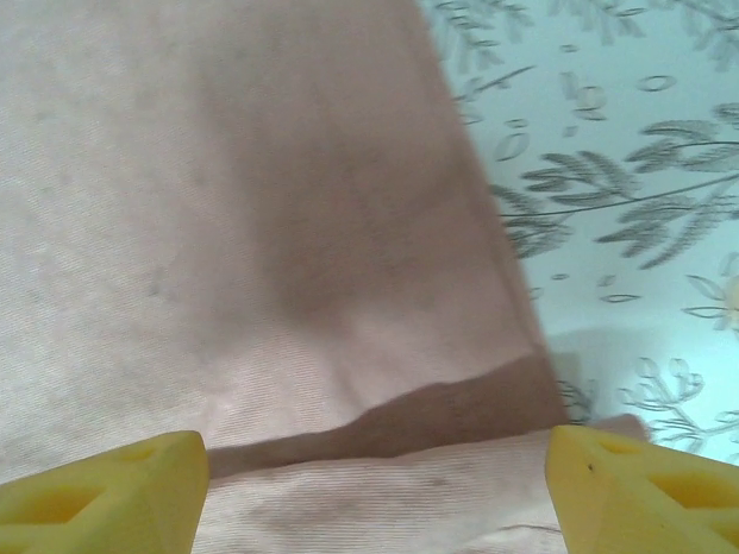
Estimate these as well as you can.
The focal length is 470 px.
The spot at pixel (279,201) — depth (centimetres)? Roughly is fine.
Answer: 13 centimetres
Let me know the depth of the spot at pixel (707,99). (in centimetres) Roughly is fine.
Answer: 12 centimetres
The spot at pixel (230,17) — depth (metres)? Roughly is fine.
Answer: 0.12 metres
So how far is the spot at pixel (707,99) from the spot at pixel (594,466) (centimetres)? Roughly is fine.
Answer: 10 centimetres
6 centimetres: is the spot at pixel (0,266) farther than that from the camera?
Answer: Yes
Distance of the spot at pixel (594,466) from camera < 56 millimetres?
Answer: No
